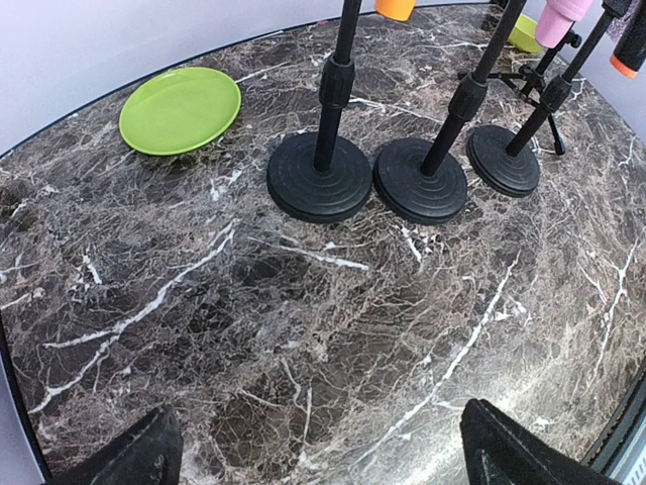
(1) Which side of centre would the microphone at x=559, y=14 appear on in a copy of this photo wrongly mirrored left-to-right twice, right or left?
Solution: right
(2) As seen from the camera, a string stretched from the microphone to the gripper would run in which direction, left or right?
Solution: left
